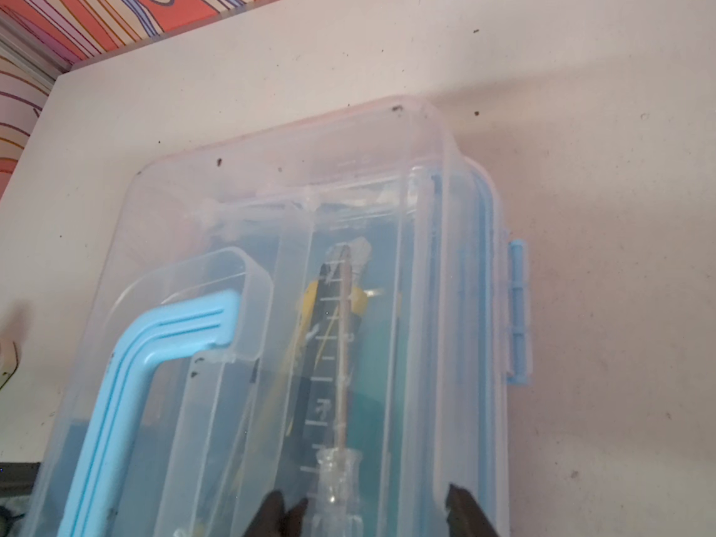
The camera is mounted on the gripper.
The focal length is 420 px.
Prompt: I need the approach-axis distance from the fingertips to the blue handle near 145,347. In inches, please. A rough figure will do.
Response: Approximately 2 in.

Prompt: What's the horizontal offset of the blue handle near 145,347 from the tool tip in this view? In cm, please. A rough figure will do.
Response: For the blue handle near 145,347: 7 cm left.

